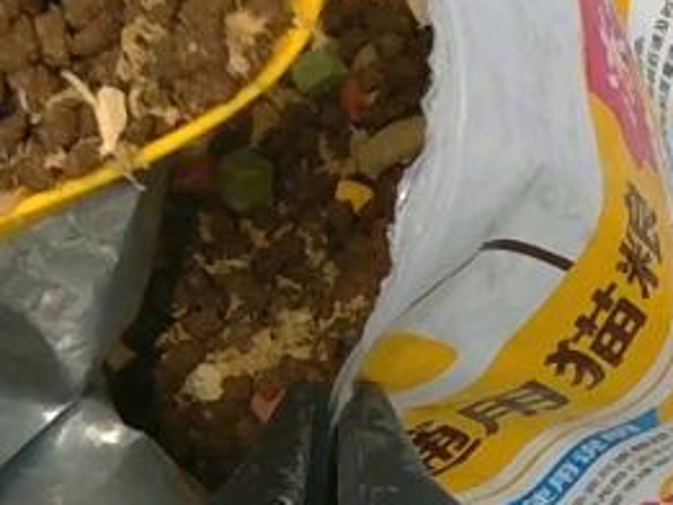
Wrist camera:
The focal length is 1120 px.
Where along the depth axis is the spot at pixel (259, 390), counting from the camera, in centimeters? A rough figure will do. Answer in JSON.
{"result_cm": 27}

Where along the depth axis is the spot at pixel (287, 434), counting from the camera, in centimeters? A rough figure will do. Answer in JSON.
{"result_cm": 12}

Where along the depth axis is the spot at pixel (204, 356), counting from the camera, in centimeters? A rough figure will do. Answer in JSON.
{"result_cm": 28}

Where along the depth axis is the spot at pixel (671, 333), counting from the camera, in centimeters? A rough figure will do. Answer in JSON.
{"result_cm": 17}

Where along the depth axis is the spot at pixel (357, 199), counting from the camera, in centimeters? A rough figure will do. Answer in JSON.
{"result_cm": 30}

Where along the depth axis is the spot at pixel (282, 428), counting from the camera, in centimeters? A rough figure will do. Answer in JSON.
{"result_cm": 12}

